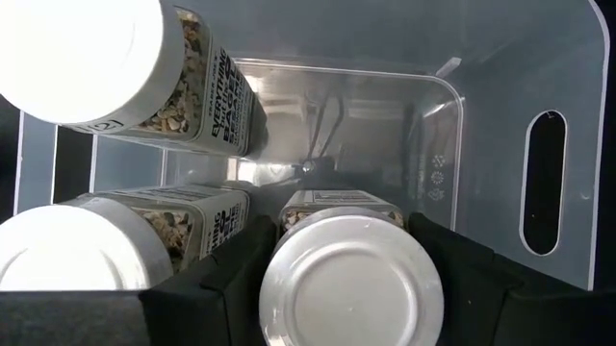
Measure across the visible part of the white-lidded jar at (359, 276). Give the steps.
Actual size ≈ 4.1 cm
Endpoints: (264, 276), (439, 276)
Size in the image = 439 − 264 = 175 px
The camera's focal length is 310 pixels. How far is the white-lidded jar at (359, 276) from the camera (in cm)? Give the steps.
Depth = focal length × actual size ÷ size in the image = 310 × 4.1 ÷ 175 = 7.3 cm
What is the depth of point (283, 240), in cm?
7.7
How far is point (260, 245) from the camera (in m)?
0.080
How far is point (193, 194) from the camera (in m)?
0.130
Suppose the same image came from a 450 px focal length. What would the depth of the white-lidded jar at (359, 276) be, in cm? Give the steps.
Depth = focal length × actual size ÷ size in the image = 450 × 4.1 ÷ 175 = 10.5 cm
